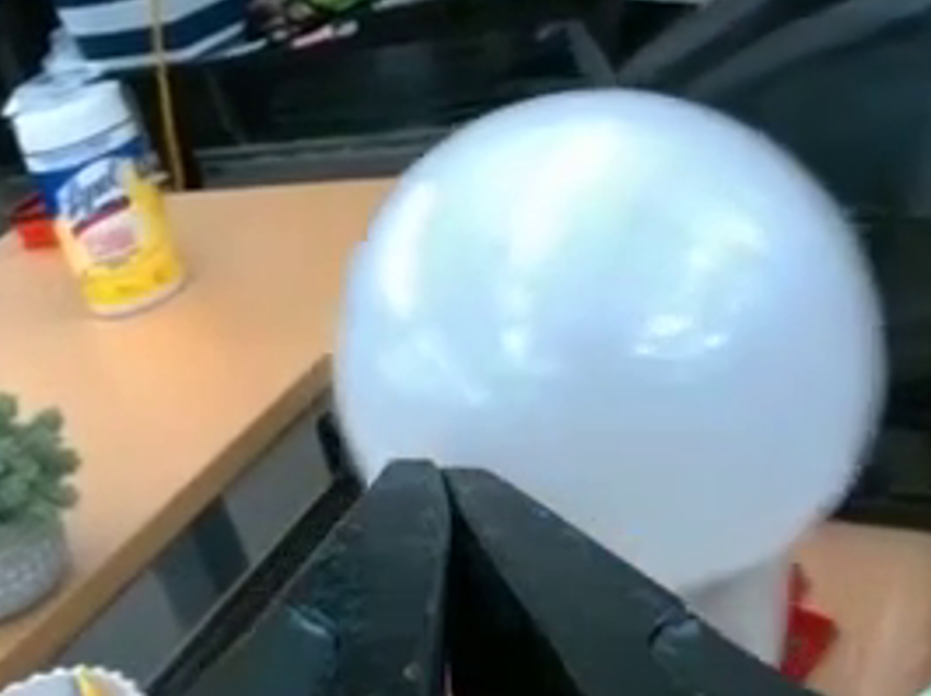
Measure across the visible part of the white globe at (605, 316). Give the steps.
True span ≈ 5.9 cm
Endpoints: (373, 229), (877, 419)
Span in the image = √((877 - 373)² + (419 - 229)²) = 539 px
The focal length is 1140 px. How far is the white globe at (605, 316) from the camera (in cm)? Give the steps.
Depth = focal length · true span / span in the image = 1140 · 5.9 / 539 = 12.5 cm
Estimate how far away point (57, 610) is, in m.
0.711
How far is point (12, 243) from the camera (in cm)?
148.9
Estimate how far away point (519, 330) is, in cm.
11.9
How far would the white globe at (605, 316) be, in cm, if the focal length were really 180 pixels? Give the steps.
Depth = focal length · true span / span in the image = 180 · 5.9 / 539 = 2.0 cm
